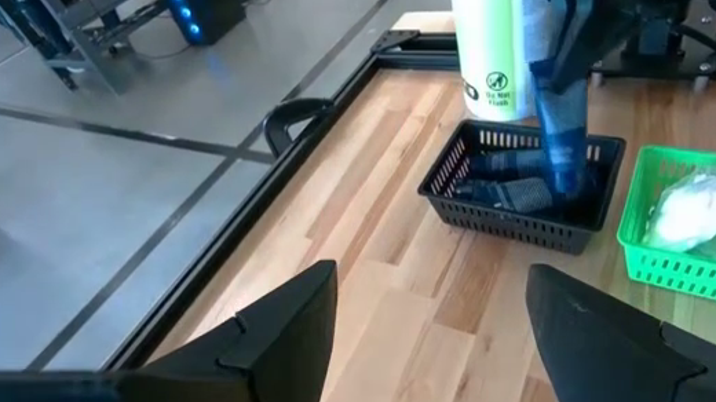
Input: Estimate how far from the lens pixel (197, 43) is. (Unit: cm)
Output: 371.5
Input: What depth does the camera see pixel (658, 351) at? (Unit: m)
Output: 0.060
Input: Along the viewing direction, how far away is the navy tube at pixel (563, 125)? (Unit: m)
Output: 0.327
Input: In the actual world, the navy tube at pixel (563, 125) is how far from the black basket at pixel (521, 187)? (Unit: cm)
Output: 8.5
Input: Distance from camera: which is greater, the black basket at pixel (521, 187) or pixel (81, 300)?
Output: pixel (81, 300)
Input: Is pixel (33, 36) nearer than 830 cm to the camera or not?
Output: Yes.
